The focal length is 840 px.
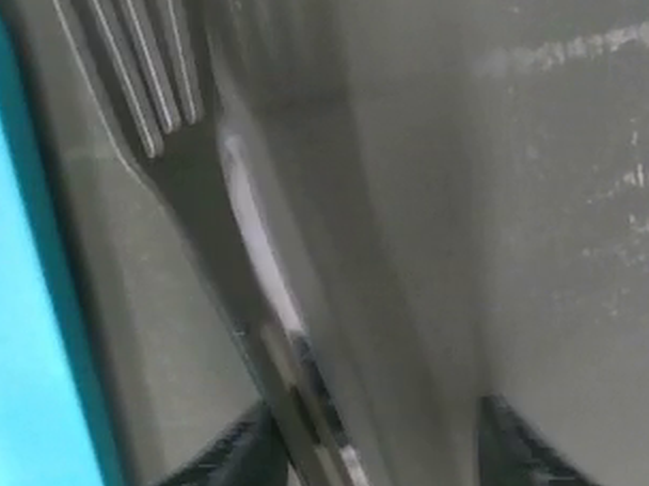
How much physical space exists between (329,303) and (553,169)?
4.4 cm

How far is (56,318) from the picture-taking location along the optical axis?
5.66 inches

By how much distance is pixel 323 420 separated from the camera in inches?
6.02

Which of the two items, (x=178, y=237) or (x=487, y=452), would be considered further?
(x=178, y=237)

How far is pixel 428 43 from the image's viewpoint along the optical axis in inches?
5.11

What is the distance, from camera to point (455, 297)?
0.143 m

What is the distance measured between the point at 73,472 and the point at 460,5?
4.30 inches

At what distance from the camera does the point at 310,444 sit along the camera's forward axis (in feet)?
0.508

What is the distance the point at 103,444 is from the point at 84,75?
0.215 feet

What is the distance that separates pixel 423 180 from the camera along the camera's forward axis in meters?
0.137

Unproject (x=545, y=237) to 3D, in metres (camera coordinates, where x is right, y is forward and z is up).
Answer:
(0.037, 0.138, 0.001)

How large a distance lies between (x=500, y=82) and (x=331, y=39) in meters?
0.027

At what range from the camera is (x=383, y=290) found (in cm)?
14.3

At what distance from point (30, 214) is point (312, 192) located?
0.045m

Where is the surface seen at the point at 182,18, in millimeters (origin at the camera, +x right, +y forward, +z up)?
(-21, 132, 34)

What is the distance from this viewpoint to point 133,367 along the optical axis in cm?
15.2

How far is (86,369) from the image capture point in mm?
151

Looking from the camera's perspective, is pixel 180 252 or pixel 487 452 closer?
pixel 487 452

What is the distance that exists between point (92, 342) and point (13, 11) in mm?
56

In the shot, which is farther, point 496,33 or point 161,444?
point 161,444

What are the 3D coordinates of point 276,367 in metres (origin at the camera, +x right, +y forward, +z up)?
(-0.008, 0.150, -0.022)
